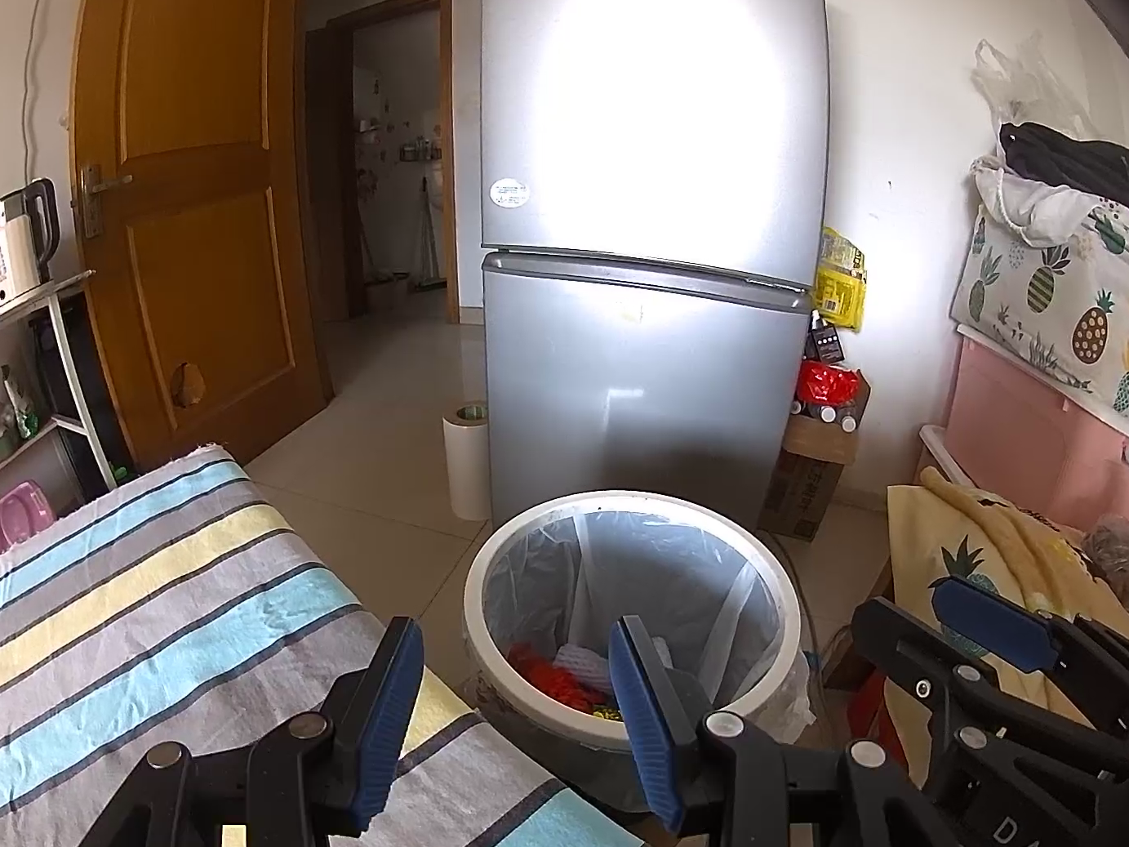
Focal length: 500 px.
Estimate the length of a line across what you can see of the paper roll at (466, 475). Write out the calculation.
Actual size: about 26.9 cm
Endpoints: (464, 404), (468, 520)
Size in the image = sqrt((468 - 464)^2 + (520 - 404)^2) = 116 px
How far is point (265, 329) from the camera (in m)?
1.344
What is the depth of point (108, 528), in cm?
33.1
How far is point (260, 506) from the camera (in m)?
0.361
